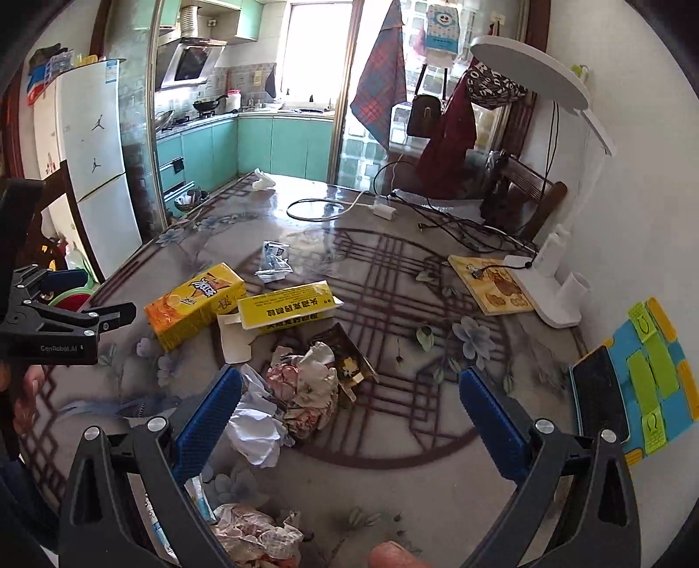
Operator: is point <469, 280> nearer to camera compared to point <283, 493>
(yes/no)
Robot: no
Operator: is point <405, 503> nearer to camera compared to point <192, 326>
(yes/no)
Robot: yes
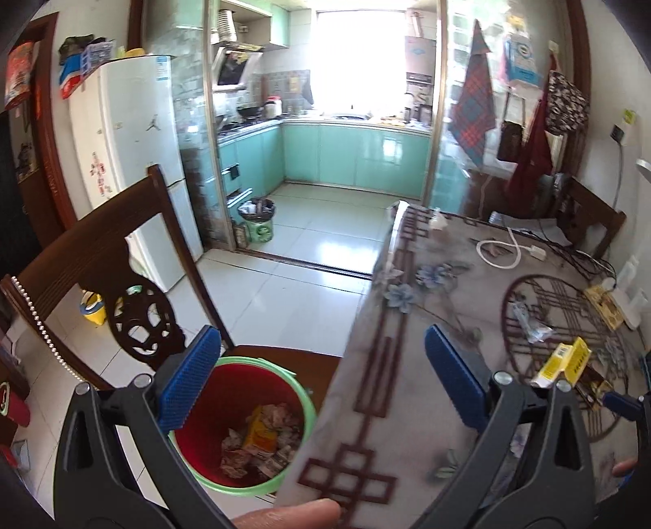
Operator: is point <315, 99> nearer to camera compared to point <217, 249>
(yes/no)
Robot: no
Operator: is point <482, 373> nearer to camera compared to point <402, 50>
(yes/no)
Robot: yes
